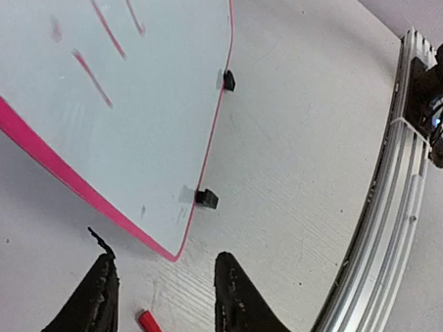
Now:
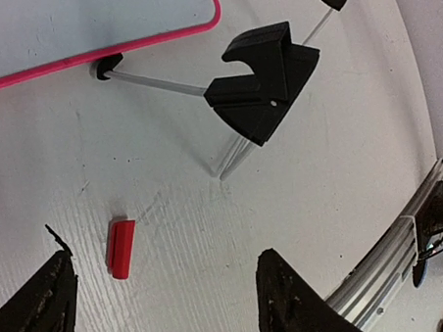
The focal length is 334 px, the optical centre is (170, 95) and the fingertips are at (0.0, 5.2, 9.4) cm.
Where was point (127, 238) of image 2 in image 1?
[151, 323]
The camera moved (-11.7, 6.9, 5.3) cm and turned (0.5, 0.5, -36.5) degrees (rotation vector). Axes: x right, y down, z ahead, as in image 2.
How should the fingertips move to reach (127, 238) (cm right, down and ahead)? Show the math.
In image 1: (151, 323)
Lens distortion: too large to triangulate
Depth by eye ~ 20.9 cm
Right of the camera ~ -2.8 cm
Down from the camera ~ 9.6 cm
From the fingertips = (right, down, depth) - fingertips = (-2.8, 9.6, 20.9) - (0.0, 5.2, 9.4) = (-2.8, 4.4, 11.5) cm
Between the fingers? no
